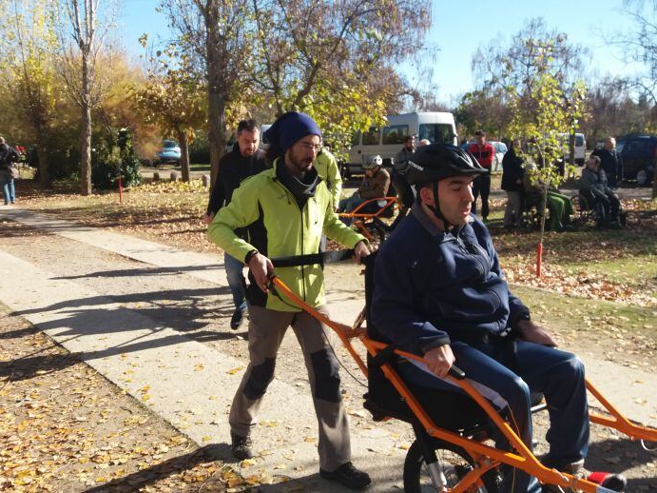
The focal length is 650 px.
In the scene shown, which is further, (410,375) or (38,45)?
(38,45)

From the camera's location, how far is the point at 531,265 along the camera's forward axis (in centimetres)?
1072

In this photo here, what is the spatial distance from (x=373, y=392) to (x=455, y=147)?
124 centimetres

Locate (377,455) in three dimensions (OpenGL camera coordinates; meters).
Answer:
(0.32, -1.34, -4.18)

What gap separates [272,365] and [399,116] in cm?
2417

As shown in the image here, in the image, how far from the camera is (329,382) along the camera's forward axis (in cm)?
378

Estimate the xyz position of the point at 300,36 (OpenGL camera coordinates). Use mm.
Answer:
(-608, 4619, -14355)

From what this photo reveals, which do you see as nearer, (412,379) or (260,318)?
(412,379)

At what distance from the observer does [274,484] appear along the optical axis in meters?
3.85

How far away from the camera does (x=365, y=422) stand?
472cm

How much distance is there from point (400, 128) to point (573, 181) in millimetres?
7161

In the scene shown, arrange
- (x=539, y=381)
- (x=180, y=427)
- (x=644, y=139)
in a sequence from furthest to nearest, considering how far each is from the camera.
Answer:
(x=644, y=139) → (x=180, y=427) → (x=539, y=381)

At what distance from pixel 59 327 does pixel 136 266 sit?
3753 mm

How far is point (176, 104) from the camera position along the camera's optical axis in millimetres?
26779

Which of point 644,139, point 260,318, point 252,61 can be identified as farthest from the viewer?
point 644,139

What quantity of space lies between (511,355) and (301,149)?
5.45 ft

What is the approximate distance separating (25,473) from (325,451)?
6.35ft

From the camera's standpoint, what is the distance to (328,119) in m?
14.6

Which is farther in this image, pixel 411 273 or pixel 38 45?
pixel 38 45

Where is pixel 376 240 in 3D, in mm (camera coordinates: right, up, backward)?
(819, 106, -11234)

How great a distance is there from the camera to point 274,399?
5133 millimetres

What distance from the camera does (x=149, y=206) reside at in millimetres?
20549

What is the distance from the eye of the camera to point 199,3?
15.3 m
